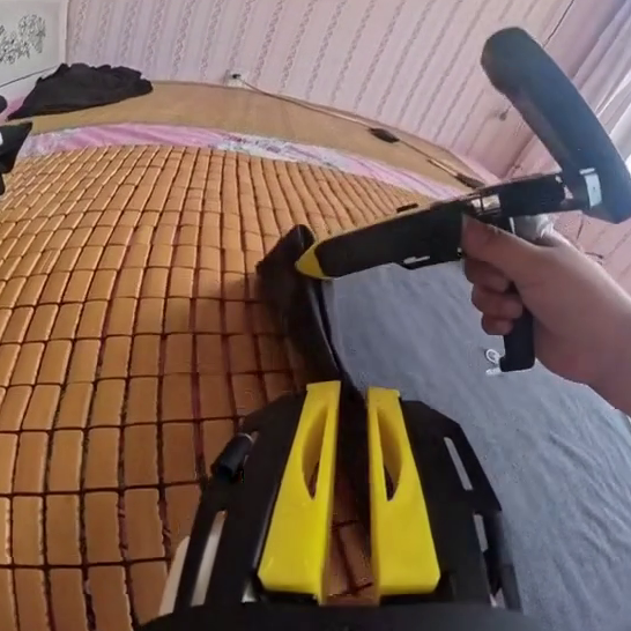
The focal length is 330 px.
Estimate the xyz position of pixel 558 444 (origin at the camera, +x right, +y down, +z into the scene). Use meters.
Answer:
(0.318, 0.157, 0.324)

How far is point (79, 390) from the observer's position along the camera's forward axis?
235 millimetres

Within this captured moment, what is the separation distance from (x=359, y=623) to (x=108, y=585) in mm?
209

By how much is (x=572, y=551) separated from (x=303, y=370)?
1.169 ft

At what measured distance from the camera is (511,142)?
2223 millimetres

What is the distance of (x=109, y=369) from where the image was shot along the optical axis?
258 millimetres

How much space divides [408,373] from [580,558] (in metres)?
0.30

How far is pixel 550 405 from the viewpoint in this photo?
376 millimetres

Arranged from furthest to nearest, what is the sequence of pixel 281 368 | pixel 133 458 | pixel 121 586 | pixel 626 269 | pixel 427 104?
pixel 427 104
pixel 626 269
pixel 281 368
pixel 133 458
pixel 121 586

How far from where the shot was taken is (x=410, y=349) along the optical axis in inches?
15.03

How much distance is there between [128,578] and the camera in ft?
0.48

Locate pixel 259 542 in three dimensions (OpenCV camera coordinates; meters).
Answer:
(-0.014, 0.049, 0.060)

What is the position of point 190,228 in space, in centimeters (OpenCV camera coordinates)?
(-17.8, -12.7, 44.8)

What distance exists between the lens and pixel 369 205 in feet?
2.33

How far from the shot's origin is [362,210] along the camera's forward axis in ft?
2.19

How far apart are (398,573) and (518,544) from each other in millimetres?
282

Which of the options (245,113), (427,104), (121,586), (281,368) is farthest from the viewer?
(427,104)

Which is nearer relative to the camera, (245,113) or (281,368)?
(281,368)

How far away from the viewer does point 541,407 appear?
0.37 meters

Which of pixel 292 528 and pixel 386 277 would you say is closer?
pixel 292 528

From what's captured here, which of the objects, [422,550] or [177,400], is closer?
[422,550]

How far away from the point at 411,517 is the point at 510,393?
39.1 cm

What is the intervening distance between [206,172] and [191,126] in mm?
408
